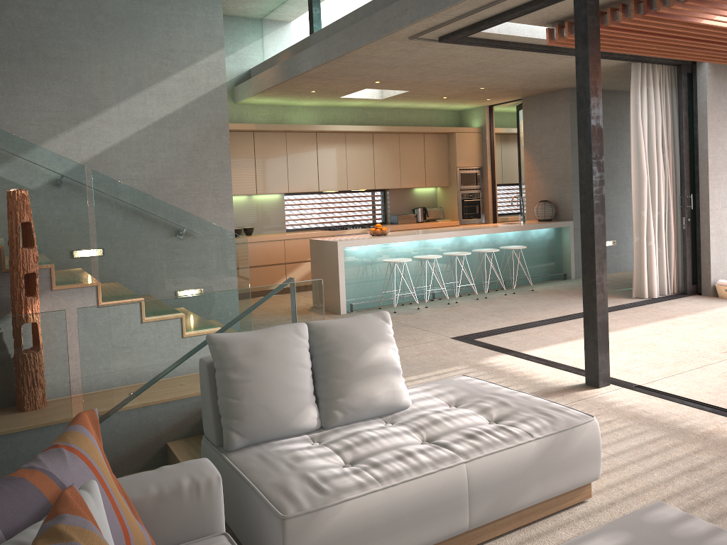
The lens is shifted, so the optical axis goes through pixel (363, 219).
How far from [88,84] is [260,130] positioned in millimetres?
3428

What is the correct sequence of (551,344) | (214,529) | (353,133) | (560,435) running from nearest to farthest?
(214,529), (560,435), (551,344), (353,133)

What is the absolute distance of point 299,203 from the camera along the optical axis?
1045 centimetres

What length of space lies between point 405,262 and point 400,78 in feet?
7.92

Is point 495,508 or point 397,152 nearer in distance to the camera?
point 495,508

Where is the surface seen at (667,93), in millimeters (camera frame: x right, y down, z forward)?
(3877, -1613, 7995)

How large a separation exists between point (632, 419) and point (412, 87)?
6039mm

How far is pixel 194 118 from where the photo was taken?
22.2ft

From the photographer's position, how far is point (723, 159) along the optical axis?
7.96 metres

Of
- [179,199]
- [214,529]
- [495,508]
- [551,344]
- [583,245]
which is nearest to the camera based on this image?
[214,529]

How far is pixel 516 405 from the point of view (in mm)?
3053

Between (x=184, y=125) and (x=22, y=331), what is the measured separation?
4.09 meters

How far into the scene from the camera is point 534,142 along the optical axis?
33.8ft

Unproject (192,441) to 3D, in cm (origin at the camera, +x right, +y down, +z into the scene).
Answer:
(-91, 118, 333)

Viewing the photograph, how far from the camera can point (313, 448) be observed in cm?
267

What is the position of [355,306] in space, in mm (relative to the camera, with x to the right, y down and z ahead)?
(-104, 1097, 7971)

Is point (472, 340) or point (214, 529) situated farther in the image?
point (472, 340)

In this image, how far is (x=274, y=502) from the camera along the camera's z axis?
7.25 feet

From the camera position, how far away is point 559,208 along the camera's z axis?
32.6 feet

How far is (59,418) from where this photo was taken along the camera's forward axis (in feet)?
9.88

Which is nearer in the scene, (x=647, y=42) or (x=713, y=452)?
(x=713, y=452)

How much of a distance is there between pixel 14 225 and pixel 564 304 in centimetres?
597

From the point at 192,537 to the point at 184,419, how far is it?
1.37 metres
